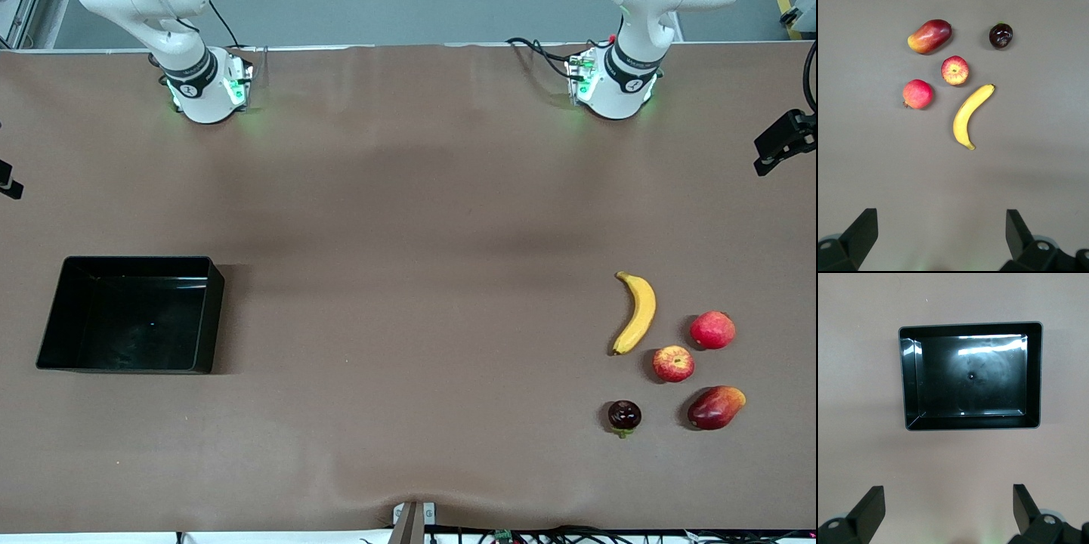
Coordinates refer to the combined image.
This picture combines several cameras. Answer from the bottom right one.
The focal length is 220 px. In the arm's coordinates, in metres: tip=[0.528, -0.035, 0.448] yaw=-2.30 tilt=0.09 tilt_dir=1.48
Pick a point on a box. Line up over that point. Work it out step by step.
Box: at (908, 375)
Going straight down, the gripper lands at: (969, 403)
Error right in the picture ≈ -0.148 m
Error up in the picture ≈ 0.081 m
Picture right, in the arm's axes = (cos(yaw), sin(yaw)) = (cos(-2.30), sin(-2.30)) = (-0.666, -0.746)
Picture up, in the arm's axes = (-sin(yaw), cos(yaw)) = (0.746, -0.666)
Move = error right × picture right + error up × picture up = -0.148 × (-0.666, -0.746) + 0.081 × (0.746, -0.666) = (0.159, 0.056) m
New position = tip + move = (0.528, -0.035) + (0.159, 0.056) = (0.687, 0.021) m
Distance to move = √(0.159² + 0.056²) = 0.169 m
Lined up already (within 0.02 m)? 0.169 ≥ 0.02, so no
